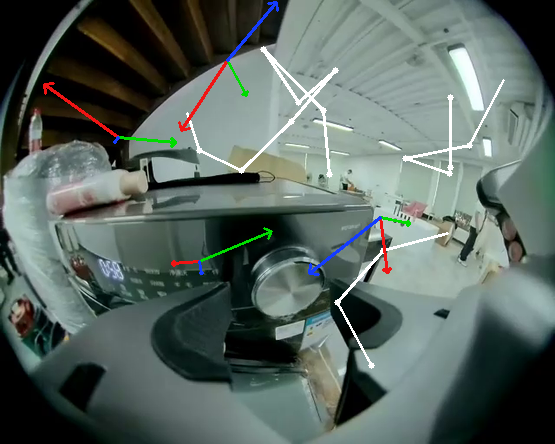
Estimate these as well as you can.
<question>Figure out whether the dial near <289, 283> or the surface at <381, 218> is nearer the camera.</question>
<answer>the dial near <289, 283></answer>
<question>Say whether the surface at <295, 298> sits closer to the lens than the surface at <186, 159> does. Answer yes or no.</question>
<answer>yes</answer>
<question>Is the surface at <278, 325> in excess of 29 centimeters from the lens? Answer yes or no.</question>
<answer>no</answer>
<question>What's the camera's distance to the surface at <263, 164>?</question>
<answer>about 84.7 centimeters</answer>
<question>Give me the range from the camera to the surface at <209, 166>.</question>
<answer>about 126.5 centimeters</answer>
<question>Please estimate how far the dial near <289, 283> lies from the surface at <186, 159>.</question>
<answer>about 119.1 centimeters</answer>
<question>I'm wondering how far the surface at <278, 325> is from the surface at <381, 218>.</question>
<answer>about 348.2 centimeters</answer>
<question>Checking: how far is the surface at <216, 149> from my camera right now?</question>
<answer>about 121.8 centimeters</answer>
